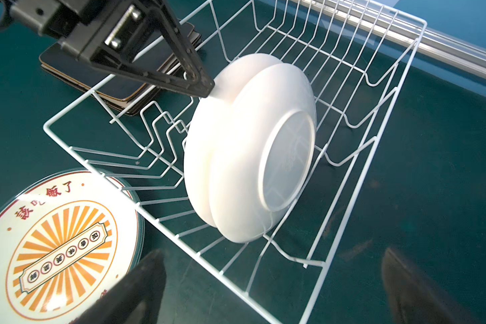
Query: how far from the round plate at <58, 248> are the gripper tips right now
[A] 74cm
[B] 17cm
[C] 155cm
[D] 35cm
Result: D
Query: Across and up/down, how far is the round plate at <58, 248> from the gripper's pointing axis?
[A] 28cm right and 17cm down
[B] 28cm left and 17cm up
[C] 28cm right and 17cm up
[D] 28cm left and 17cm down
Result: D
